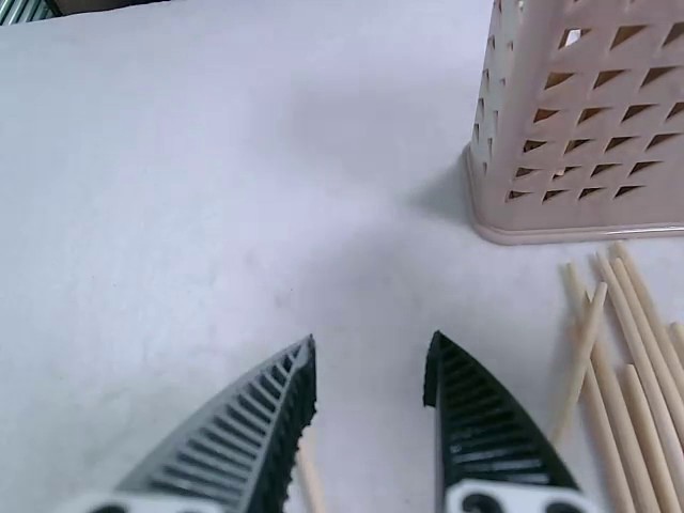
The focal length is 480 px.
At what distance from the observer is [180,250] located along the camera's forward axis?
0.946 ft

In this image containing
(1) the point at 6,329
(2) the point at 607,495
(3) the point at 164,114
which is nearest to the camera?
(2) the point at 607,495

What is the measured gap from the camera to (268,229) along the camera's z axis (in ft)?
0.954

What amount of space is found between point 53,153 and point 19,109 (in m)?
0.068

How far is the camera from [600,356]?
233 mm

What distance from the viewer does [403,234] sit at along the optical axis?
0.280m

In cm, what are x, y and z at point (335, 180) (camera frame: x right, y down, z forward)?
(-0.5, -5.0, 30.7)

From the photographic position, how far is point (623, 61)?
0.584ft

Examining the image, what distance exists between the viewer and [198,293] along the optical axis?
272 millimetres

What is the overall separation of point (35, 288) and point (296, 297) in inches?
6.11

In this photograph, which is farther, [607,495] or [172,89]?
[172,89]

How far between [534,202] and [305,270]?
12.8 cm

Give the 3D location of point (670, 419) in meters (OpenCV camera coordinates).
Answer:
(0.146, 0.072, 0.215)

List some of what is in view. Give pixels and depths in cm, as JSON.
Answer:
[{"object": "loose chopsticks", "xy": [641, 385], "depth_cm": 22.7}]

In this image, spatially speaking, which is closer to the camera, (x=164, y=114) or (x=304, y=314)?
(x=304, y=314)

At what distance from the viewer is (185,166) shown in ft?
1.065

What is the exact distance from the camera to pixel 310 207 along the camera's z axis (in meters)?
0.297

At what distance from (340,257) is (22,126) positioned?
0.888ft
